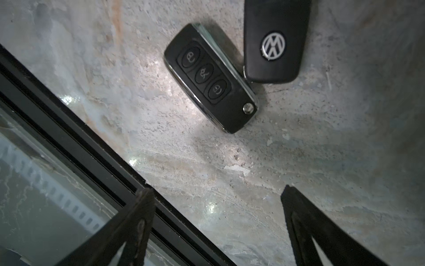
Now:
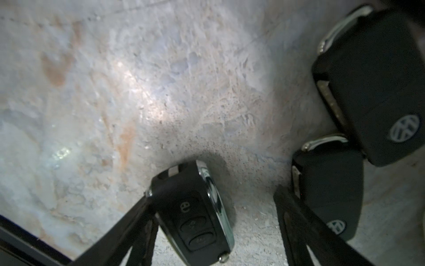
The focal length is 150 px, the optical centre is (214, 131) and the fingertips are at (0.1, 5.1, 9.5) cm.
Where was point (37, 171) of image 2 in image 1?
[74, 58]
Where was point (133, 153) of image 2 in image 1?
[123, 26]
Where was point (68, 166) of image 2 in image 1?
[89, 48]
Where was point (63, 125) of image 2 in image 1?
[80, 11]
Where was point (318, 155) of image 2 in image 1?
out of view
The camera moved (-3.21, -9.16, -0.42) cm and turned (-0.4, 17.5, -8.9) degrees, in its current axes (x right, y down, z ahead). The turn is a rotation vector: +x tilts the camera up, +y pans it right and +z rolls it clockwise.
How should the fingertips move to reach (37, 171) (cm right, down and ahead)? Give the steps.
In image 1: (74, 58)
Lens distortion: small
Without the rotation = (74, 58) rotated by (0.4, -17.5, 8.9) degrees = (-29, -13)
Disparity in y = -13 − 171 = -184 px
Pixels from centre = -13 − 131 = -144 px
Depth = (focal length × move down − pixels from centre × move ahead) ÷ disparity = (150 × (-9.16) − (-144) × (-0.42)) ÷ (-184) = (-1374 − 60.48) ÷ (-184) = -1434.48 ÷ (-184) = 7.8 cm
Right of the camera ≈ -9.2 cm
Down from the camera ≈ 1.9 cm
From the fingertips = (right, down, depth) − fingertips = (-9.2, 1.9, 7.8) − (0.1, 5.1, 9.5) = (-9.3, -3.2, -1.7) cm
Between the fingers? no
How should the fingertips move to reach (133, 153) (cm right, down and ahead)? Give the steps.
In image 1: (123, 26)
Lens distortion: small
Without the rotation = (123, 26) rotated by (0.4, -17.5, 8.9) degrees = (68, -25)
Disparity in y = -25 − 153 = -178 px
Pixels from centre = -25 − 131 = -156 px
Depth = (focal length × move down − pixels from centre × move ahead) ÷ disparity = (150 × (-9.16) − (-156) × (-0.42)) ÷ (-178) = (-1374 − 65.52) ÷ (-178) = -1439.52 ÷ (-178) = 8.1 cm
Right of the camera = (x − centre x) × depth ÷ focal length = (133 − 214) × 8.1 ÷ 150 = -4.4 cm
Down from the camera = (y − centre y) × depth ÷ focal length = (153 − 131) × 8.1 ÷ 150 = 1.2 cm
From the fingertips = (right, down, depth) − fingertips = (-4.4, 1.2, 8.1) − (0.1, 5.1, 9.5) = (-4.5, -3.9, -1.4) cm
Between the fingers? no
